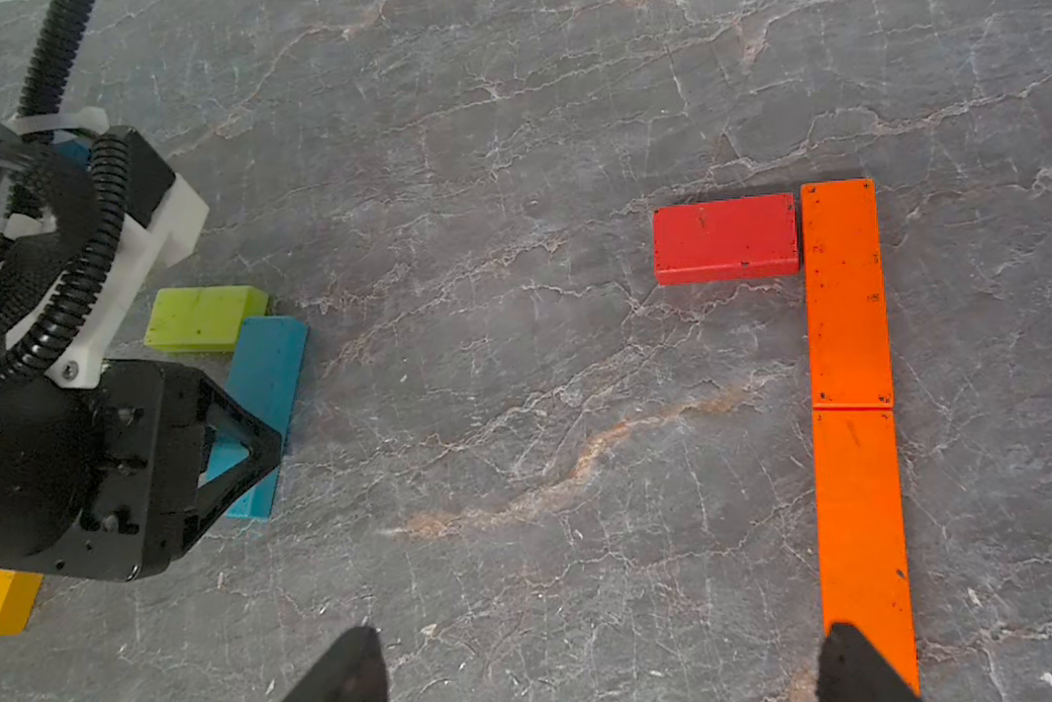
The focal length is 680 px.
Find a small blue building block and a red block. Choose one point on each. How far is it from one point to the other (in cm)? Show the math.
Small blue building block: at (266, 365), depth ≈ 32.9 cm
Red block: at (737, 239), depth ≈ 28.8 cm
Offset across the image ≈ 22.7 cm
Depth offset = 32.9 − 28.8 = 4.1 cm
Total distance = √(offset across the image² + depth offset²) = √(22.7² + 4.1²) = 23.1 cm
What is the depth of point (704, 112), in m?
0.33
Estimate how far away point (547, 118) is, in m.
0.35
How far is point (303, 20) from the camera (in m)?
0.42
